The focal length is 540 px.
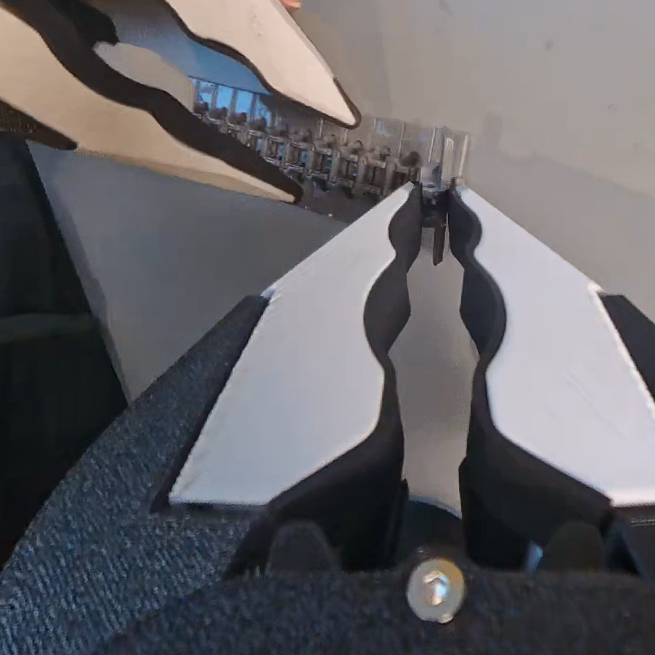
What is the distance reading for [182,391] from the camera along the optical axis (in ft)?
0.280

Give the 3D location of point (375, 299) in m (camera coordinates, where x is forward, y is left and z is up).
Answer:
(0.096, -0.009, 0.006)

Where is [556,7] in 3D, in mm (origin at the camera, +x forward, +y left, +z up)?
(128, -63, 89)

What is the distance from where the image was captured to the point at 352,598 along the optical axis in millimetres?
56

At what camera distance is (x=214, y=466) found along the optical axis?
0.075 meters

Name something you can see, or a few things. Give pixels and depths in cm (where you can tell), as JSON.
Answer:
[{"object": "chain", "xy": [385, 150]}, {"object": "link", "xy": [446, 150], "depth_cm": 14.9}]

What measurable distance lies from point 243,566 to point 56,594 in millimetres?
18

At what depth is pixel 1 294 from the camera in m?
0.310

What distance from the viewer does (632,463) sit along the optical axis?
0.211 feet

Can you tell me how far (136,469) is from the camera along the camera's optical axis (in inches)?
3.01

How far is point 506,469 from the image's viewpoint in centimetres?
7.1

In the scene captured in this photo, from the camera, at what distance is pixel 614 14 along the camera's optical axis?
0.118 metres

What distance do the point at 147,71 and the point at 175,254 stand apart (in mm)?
95
